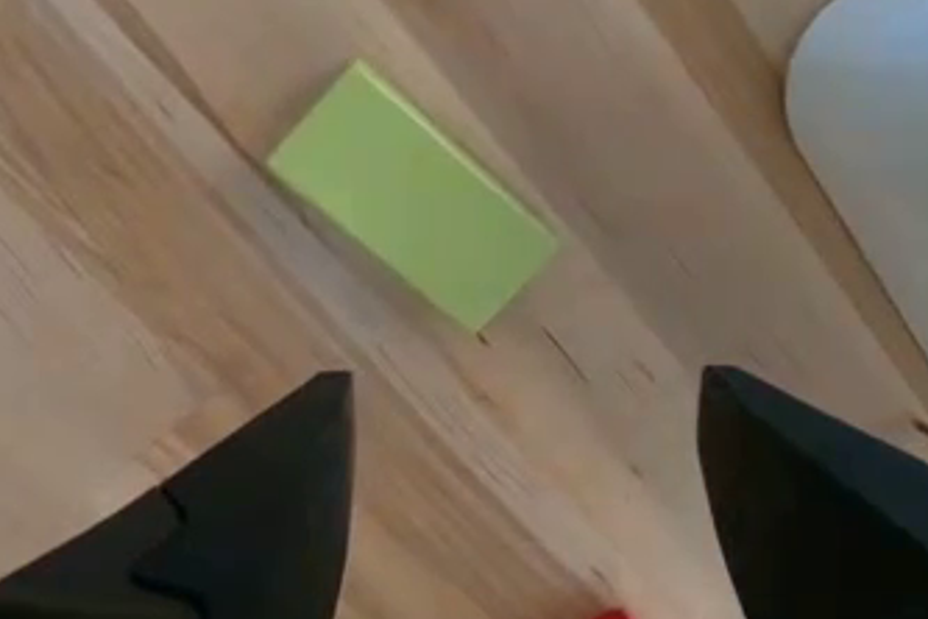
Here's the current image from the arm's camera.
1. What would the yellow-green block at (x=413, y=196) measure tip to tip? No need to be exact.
0.06m
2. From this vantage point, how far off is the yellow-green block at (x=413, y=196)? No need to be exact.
0.20m
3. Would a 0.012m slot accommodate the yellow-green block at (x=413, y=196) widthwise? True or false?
false
